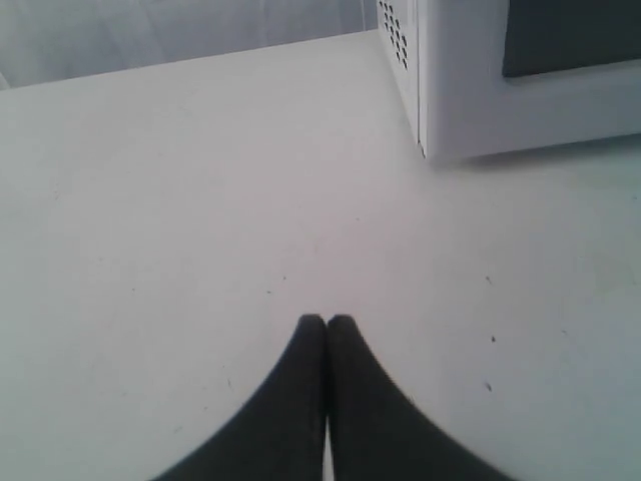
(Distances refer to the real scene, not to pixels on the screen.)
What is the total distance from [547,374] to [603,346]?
0.041m

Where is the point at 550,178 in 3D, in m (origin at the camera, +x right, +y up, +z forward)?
(0.192, 0.033, 0.413)

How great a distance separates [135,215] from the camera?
452mm

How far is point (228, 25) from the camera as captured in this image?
79.6 cm

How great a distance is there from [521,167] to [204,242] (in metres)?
0.278

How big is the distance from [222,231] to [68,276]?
12.5 cm

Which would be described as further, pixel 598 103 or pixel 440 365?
pixel 598 103

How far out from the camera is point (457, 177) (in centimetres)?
43.0

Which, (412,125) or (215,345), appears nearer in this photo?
(215,345)

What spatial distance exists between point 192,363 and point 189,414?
0.121 ft

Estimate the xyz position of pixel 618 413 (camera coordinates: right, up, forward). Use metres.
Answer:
(0.151, -0.098, 0.251)

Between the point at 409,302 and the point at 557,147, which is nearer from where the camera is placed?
the point at 409,302

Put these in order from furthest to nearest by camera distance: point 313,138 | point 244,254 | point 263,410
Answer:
point 313,138 → point 244,254 → point 263,410

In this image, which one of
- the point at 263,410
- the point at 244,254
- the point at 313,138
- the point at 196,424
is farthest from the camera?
the point at 313,138

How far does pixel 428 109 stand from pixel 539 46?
3.55 inches

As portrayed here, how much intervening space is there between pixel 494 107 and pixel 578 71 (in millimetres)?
67

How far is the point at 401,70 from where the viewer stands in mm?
491

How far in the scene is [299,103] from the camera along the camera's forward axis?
0.572 m

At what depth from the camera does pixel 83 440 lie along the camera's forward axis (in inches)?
10.79

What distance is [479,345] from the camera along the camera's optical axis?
294 mm

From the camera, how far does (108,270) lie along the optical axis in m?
0.397

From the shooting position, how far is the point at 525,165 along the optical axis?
43.0cm

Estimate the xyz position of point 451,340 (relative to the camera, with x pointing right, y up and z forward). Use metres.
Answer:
(0.080, -0.074, 0.299)
